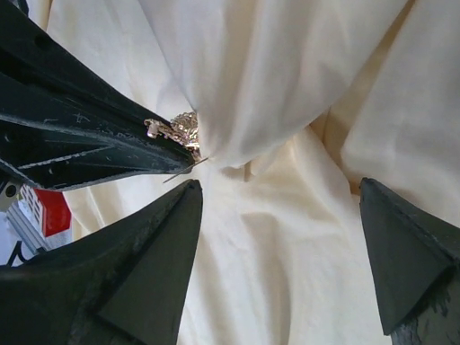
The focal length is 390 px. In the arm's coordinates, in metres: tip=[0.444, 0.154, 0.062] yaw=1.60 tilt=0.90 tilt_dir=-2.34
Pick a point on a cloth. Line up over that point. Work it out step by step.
Cloth: pixel (448, 36)
Going straight down, the gripper lands at: (356, 150)
Offset right in the picture ≈ 0.039 m
Offset up in the picture ≈ 0.055 m
Picture right, in the arm's axes = (cos(yaw), sin(yaw)) = (cos(1.60), sin(1.60)) = (-0.029, 1.000)
Picture up, in the arm's axes = (-sin(yaw), cos(yaw)) = (-1.000, -0.029)
Move = offset right · picture right + offset up · picture up = 0.039 · (-0.029, 1.000) + 0.055 · (-1.000, -0.029) = (-0.056, 0.037) m
New position = tip + move = (0.444, 0.154) + (-0.056, 0.037) = (0.388, 0.191) m
Length of the move = √((-0.056)² + 0.037²) = 0.067 m
Lined up already (within 0.02 m)? 0.067 ≥ 0.02, so no
